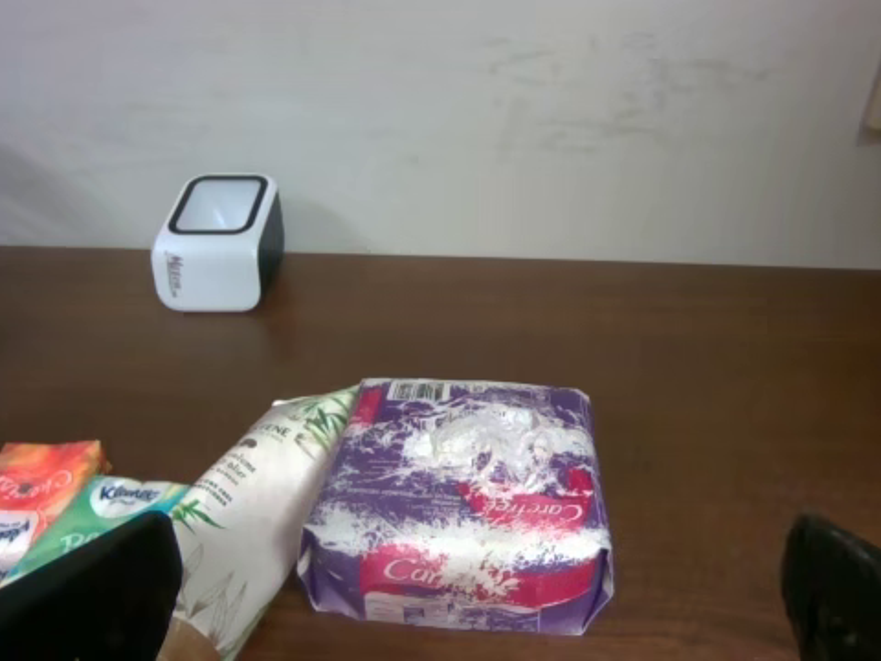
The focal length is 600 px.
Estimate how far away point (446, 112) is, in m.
0.56
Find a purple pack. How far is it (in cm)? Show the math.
Pixel: (459, 542)
Edges: (317, 498), (603, 512)
Apparent size = √((603 − 317)² + (512 − 498)²) = 286 px
Actual size ≈ 12.1 cm
Depth = focal length × actual size / apparent size = 600 × 12.1 / 286 = 25.4 cm
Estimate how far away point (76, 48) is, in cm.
55.0
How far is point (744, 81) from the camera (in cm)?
53.4
